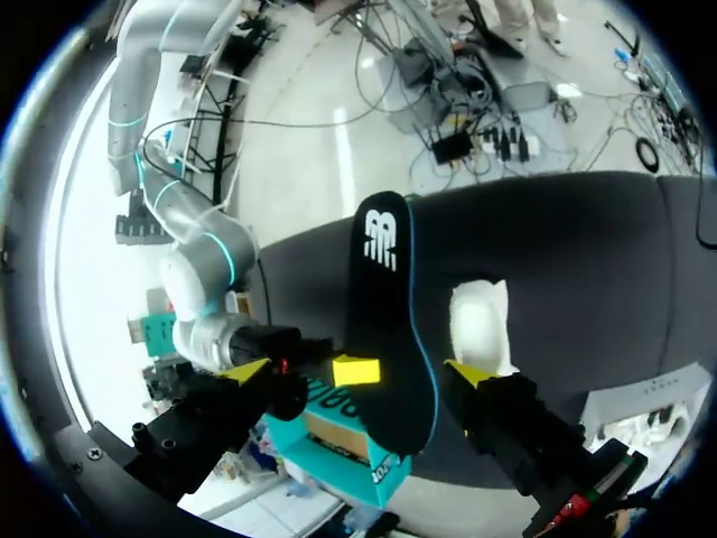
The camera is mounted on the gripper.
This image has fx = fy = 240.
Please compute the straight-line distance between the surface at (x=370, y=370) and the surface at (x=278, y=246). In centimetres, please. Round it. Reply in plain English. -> The distance is about 59 centimetres.
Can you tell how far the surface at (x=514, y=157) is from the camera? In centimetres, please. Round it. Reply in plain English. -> Around 76 centimetres.
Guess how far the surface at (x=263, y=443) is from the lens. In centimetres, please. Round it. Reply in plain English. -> 196 centimetres from the camera.
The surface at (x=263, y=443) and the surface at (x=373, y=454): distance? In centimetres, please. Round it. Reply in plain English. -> ~246 centimetres
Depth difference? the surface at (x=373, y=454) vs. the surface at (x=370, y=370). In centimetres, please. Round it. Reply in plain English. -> Around 15 centimetres deeper.
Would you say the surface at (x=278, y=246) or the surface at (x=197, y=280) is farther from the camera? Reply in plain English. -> My answer is the surface at (x=278, y=246).
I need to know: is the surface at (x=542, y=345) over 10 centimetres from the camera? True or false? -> true
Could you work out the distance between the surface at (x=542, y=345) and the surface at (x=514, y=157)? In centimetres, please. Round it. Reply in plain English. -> 85 centimetres or so.
